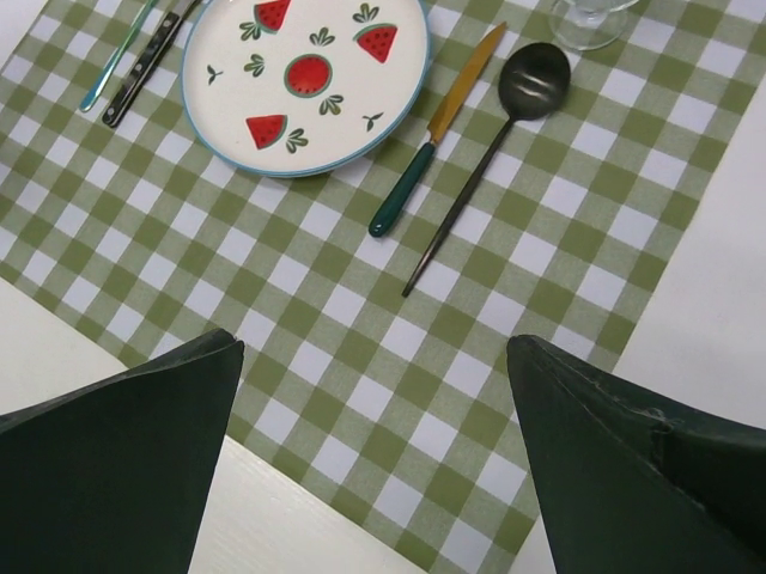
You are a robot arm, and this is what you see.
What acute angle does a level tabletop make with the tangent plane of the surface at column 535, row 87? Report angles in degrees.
27°
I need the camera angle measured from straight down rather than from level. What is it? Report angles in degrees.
13°
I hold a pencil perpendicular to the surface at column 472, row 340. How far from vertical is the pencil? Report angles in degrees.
2°
